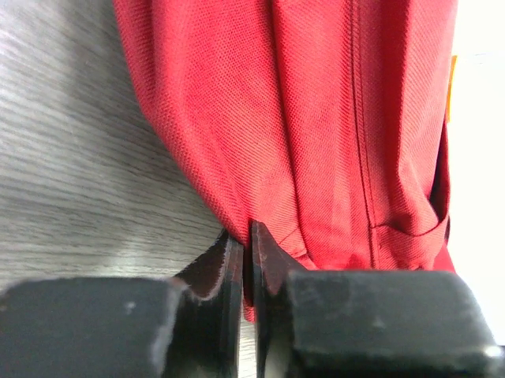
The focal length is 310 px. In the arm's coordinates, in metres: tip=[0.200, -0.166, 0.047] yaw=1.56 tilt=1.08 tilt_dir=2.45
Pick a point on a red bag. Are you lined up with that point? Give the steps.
Red bag: at (297, 109)
Where the gripper would land, going straight down: (195, 217)
Offset right in the image ≈ 0.006 m
Offset up in the image ≈ 0.055 m
Image right, in the arm's axes = (cos(yaw), sin(yaw)) = (cos(1.56), sin(1.56)) = (0.011, 1.000)
Image up, in the arm's axes = (-sin(yaw), cos(yaw)) = (-1.000, 0.011)
Move = offset right × image right + offset up × image up = 0.006 × (0.011, 1.000) + 0.055 × (-1.000, 0.011) = (-0.055, 0.007) m
Goal = tip + move = (0.200, -0.166) + (-0.055, 0.007) = (0.145, -0.159) m
Length of the move = √((-0.055)² + 0.007²) = 0.055 m
Lined up (within 0.02 m)? 0.055 ≥ 0.02, so no
